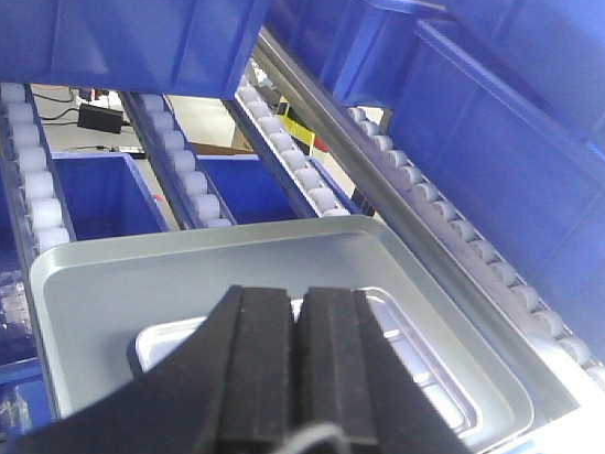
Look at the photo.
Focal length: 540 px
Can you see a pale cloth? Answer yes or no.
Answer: no
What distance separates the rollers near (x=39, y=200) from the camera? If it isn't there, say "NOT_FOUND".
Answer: 453 millimeters
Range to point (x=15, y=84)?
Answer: 561 millimeters
